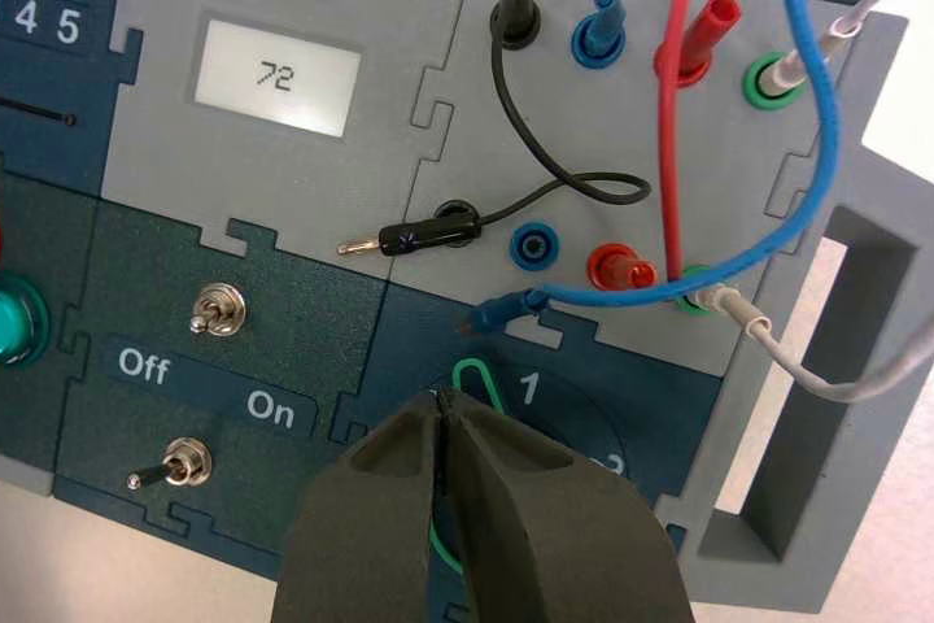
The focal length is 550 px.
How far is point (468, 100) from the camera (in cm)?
15.5
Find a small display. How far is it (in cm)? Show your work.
Location: (273, 77)
Edge pixels: (267, 118), (285, 37)
Size in pixels = sqrt((285 - 267)^2 + (118 - 37)^2) = 83 px
Real size ≈ 2.4 cm
Depth = focal length * real size / size in pixels = 550 * 2.4 / 83 = 15.9 cm
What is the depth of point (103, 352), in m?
0.184
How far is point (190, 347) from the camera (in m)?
0.179
